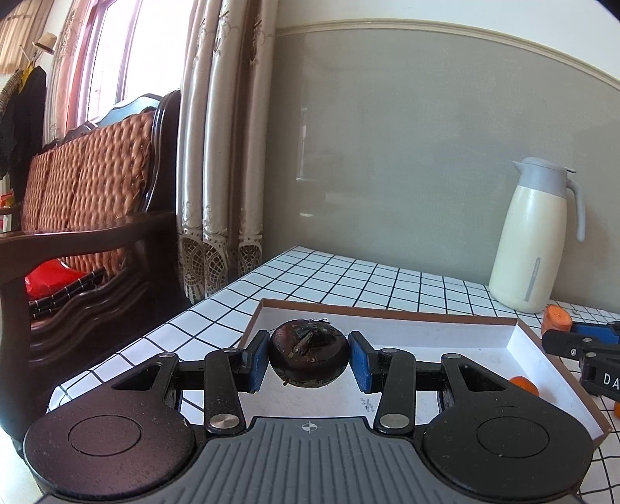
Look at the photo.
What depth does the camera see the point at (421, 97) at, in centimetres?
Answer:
Around 49.6 cm
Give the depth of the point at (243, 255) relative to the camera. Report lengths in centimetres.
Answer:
Around 65.5 cm
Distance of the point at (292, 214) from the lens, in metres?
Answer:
Around 0.679 m
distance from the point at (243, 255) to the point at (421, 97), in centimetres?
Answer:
Around 53.0 cm
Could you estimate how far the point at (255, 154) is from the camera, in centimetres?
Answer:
Around 58.6 cm
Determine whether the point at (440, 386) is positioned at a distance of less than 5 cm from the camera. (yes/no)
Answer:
No
